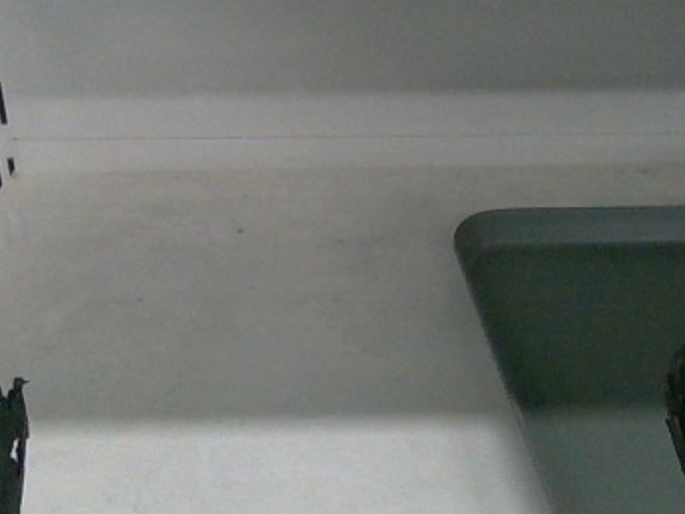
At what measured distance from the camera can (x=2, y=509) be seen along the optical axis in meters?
0.099

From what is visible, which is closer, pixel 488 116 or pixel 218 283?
pixel 218 283

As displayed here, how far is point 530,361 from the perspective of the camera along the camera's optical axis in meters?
0.336

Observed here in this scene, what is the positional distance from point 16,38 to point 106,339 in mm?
191

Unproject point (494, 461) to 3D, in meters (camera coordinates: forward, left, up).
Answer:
(0.296, -0.053, -0.072)

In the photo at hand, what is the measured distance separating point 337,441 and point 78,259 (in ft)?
0.559

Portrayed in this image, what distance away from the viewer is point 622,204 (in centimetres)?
45.9

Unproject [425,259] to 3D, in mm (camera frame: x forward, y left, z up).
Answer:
(402, -39, -1)

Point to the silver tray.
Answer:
[684,309]

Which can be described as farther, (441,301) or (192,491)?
(441,301)

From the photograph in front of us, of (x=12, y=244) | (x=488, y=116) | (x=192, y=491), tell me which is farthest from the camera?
(x=488, y=116)

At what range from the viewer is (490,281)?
37.9cm

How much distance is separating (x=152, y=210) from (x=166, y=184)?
0.096ft

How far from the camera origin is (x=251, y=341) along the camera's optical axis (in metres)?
0.346

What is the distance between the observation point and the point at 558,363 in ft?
1.103

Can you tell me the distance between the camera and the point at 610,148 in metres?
0.492

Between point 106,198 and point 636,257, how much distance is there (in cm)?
27.9

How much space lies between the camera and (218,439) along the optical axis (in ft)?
0.981
